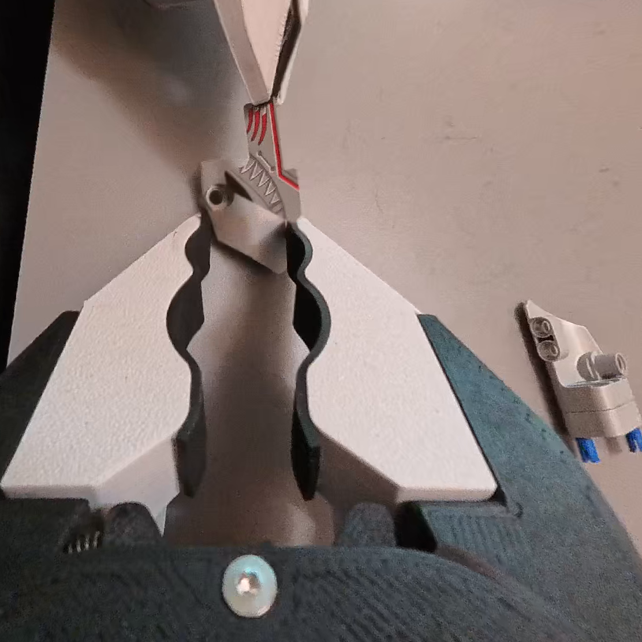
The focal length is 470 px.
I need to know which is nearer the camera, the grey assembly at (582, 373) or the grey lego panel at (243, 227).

The grey lego panel.

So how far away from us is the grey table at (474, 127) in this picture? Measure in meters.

Approx. 0.19 meters.

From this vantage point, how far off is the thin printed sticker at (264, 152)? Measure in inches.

Approx. 5 inches.

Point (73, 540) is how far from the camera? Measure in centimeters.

Approx. 6 centimeters.

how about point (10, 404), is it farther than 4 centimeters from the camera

Yes.

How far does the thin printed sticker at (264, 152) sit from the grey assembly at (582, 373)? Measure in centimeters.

Approx. 14 centimeters.

